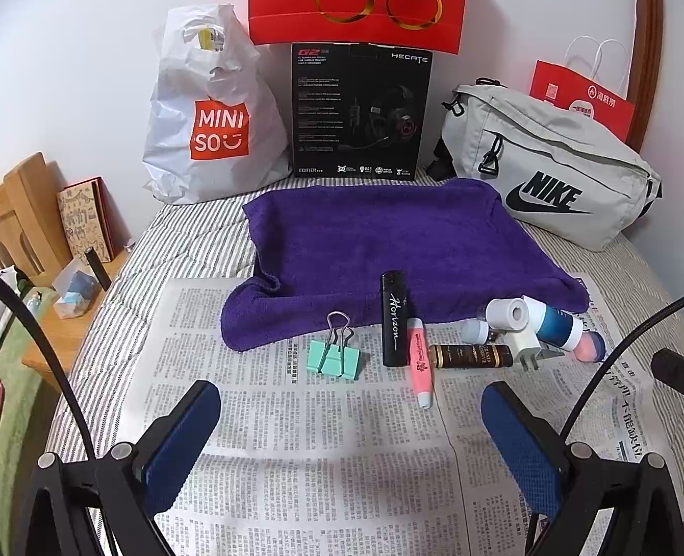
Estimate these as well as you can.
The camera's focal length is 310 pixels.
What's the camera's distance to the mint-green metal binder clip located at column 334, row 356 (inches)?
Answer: Its depth is about 9.7 in.
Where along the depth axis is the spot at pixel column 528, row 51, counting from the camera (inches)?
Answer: Its depth is about 16.2 in.
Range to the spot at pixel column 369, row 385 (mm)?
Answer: Maybe 243 mm.
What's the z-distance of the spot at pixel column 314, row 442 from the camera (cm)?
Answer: 20.2 cm from the camera.
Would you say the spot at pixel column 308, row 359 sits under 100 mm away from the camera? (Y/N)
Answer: N.
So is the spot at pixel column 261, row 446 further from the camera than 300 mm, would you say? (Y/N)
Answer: N.
